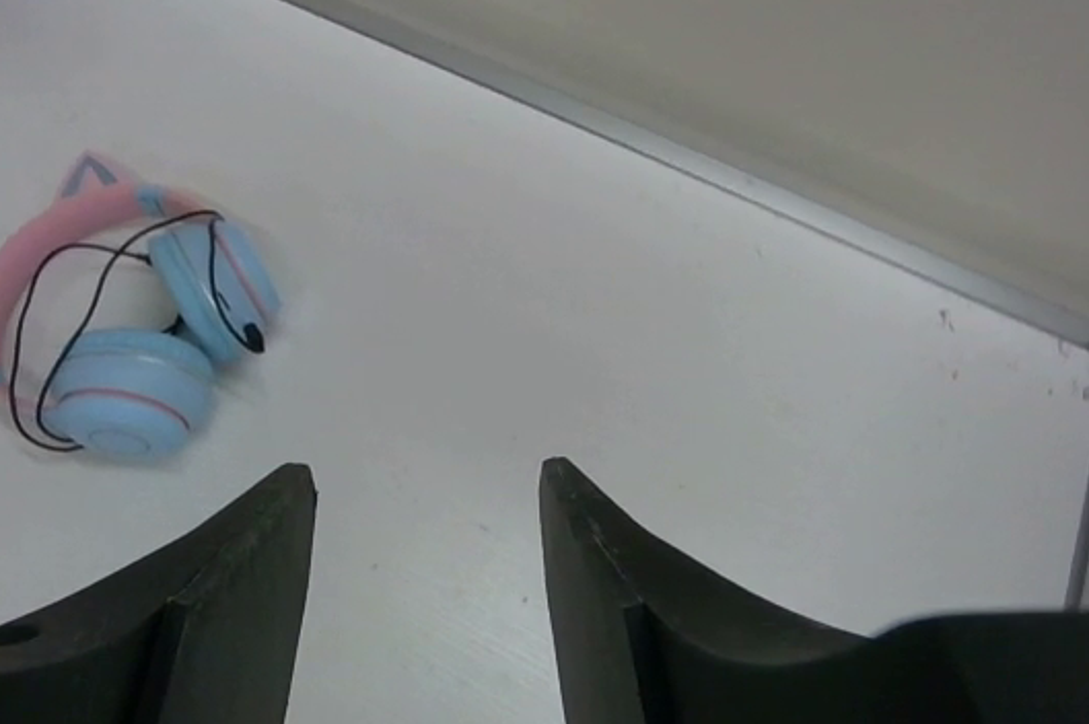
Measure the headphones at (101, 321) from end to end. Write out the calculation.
True span ≈ 17.6 cm
Endpoints: (17, 429), (194, 202)
Span in pixels = sqrt((194 - 17)^2 + (429 - 202)^2) = 288 px
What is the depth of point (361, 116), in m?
0.59
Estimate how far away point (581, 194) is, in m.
0.57
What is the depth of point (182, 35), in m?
0.61
